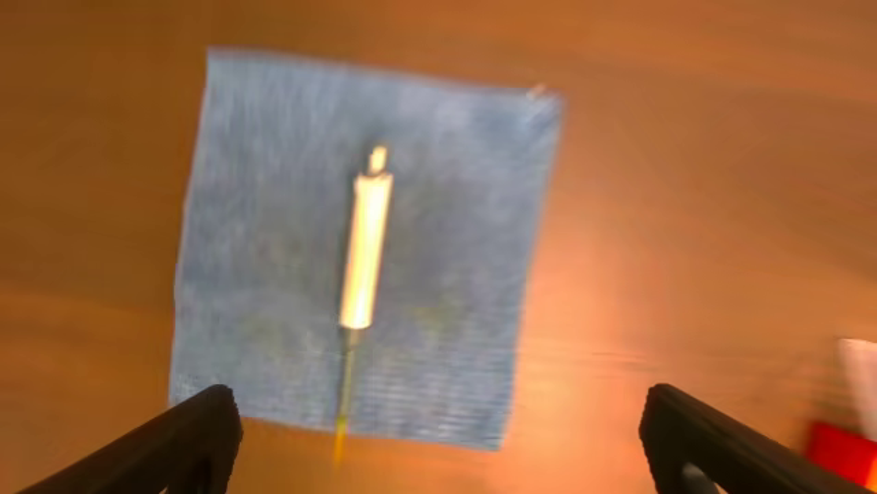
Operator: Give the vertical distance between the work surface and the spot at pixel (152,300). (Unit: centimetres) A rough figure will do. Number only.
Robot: 0
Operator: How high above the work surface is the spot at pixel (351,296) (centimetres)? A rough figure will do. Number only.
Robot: 2
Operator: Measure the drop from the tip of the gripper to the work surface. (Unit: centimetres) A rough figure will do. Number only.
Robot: 29
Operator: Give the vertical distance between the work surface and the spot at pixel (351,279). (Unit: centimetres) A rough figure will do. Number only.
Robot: 2
